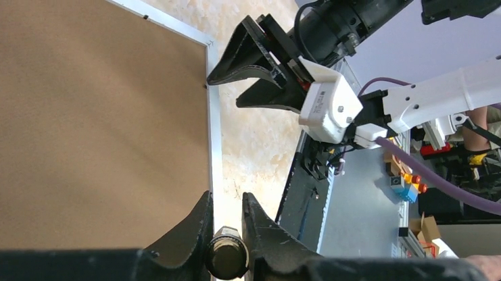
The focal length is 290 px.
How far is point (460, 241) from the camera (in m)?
3.79
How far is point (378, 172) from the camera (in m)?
0.82
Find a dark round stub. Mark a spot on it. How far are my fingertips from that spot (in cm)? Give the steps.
Where the fingertips would meet: at (229, 200), depth ≈ 14.9 cm
Dark round stub: at (227, 252), depth ≈ 9.9 cm
Ahead = object depth - fingertip depth = 9.9 - 14.9 = -5.0 cm
Right of the fingertips ≈ -0.1 cm
Down from the fingertips ≈ 1.2 cm
Distance = sqrt(ahead^2 + right^2 + down^2) = sqrt((-5.0)^2 + (-0.1)^2 + 1.2^2) = 5.1 cm
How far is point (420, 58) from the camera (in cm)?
72.2
